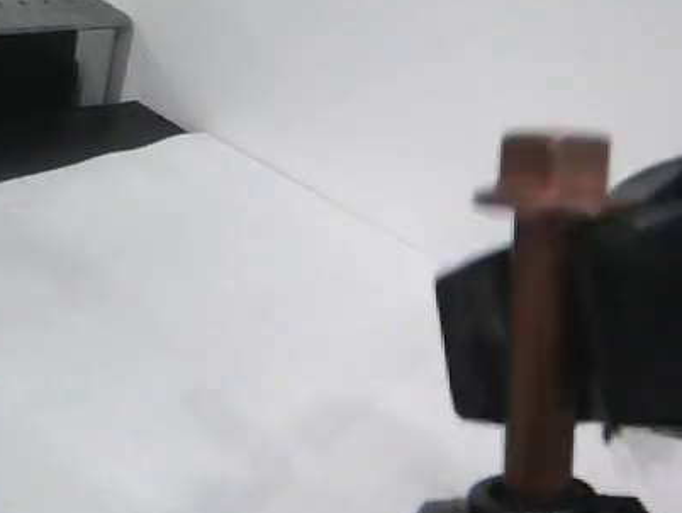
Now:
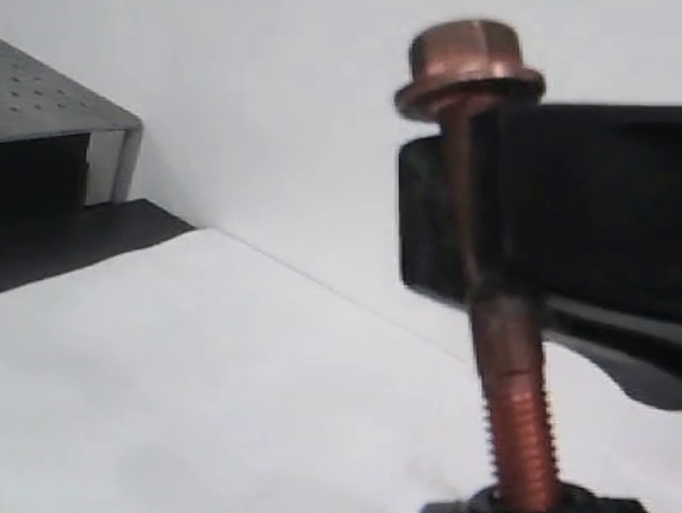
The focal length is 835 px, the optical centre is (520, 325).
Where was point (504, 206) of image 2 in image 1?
moved
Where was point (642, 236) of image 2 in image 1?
moved
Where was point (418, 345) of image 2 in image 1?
[412, 257]
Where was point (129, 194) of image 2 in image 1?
[122, 95]
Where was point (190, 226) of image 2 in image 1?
[181, 130]
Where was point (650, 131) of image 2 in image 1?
moved
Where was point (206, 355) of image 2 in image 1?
[187, 257]
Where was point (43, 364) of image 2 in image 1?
[17, 259]
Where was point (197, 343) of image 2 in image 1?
[179, 245]
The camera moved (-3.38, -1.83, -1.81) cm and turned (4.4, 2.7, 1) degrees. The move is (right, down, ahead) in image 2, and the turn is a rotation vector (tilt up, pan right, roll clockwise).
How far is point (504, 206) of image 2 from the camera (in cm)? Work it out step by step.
In image 1: it moved, so can't triangulate
Estimated depth ≈ 11.2 cm
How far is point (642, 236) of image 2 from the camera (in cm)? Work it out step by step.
In image 1: it moved, so can't triangulate
Estimated depth ≈ 12.2 cm
